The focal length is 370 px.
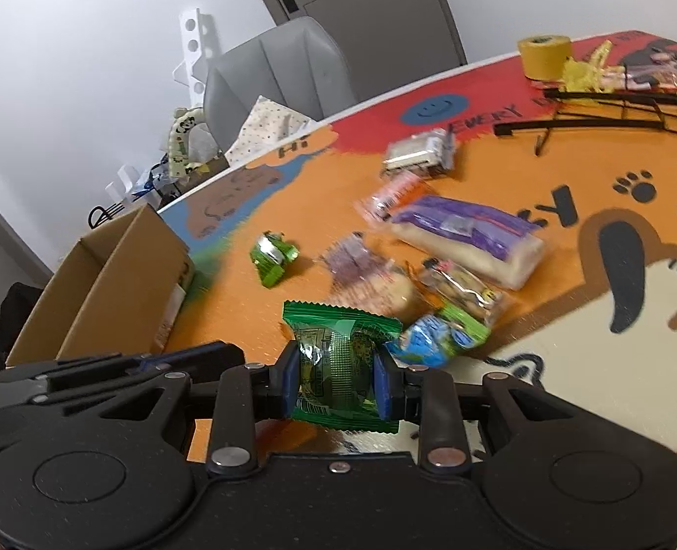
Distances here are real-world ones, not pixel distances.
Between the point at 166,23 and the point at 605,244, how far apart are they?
6.925 ft

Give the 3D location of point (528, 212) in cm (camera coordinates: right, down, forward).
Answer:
(15.1, -4.9, 26.2)

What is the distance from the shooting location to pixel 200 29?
4.828 feet

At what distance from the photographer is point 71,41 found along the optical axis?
1369 millimetres

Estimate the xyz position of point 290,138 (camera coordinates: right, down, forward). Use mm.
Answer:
(-81, -229, 587)

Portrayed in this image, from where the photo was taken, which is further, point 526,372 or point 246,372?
point 526,372

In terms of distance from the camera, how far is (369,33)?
1.637 m

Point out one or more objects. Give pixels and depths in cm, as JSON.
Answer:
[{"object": "cardboard box", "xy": [117, 283], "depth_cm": 29.0}, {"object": "blue packet", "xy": [433, 337], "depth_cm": 19.6}, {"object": "green snack packet", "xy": [341, 357], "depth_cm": 12.9}]

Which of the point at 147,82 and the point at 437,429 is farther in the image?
the point at 147,82

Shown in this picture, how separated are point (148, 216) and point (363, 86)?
1822 millimetres

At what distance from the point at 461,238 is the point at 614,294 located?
4.41 inches

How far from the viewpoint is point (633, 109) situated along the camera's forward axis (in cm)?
28.0

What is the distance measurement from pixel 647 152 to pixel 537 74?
0.218 metres

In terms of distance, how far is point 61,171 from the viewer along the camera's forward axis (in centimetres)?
190.3

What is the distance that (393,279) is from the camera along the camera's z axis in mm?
243

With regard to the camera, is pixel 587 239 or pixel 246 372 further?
pixel 587 239

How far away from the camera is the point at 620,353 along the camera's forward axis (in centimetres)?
16.2

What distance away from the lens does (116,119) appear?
5.791 feet
